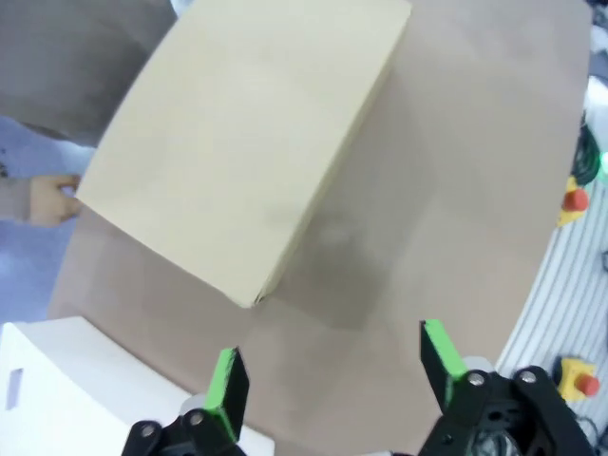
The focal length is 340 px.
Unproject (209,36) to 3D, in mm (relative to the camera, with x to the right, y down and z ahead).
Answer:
(-94, -195, 296)

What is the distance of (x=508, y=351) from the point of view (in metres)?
0.52

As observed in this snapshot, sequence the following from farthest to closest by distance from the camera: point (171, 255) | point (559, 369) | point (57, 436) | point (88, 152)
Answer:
1. point (88, 152)
2. point (559, 369)
3. point (57, 436)
4. point (171, 255)

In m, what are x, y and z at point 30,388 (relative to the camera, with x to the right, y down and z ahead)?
(-0.371, 0.210, 0.328)

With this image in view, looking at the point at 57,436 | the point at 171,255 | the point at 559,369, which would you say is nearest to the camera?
the point at 171,255

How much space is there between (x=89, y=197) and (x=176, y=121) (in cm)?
11.5

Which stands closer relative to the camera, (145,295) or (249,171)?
(249,171)

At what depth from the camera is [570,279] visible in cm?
52.0

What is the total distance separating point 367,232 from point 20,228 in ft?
6.34

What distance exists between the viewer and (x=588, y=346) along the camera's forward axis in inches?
20.21

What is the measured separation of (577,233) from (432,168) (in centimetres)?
39.5

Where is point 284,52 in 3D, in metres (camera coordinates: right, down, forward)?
(-0.019, -0.168, 0.292)

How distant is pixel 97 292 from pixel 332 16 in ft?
1.47

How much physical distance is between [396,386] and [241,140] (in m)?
0.34

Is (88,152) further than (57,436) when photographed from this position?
Yes

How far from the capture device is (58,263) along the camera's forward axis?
142.2 cm

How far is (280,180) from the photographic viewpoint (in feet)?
0.94

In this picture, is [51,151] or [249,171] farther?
[51,151]

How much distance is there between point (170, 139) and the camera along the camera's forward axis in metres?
0.29

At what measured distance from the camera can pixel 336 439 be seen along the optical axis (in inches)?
15.51

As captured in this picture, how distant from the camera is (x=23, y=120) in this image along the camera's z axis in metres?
0.38

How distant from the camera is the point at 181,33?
297 mm

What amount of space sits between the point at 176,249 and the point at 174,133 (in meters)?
0.11
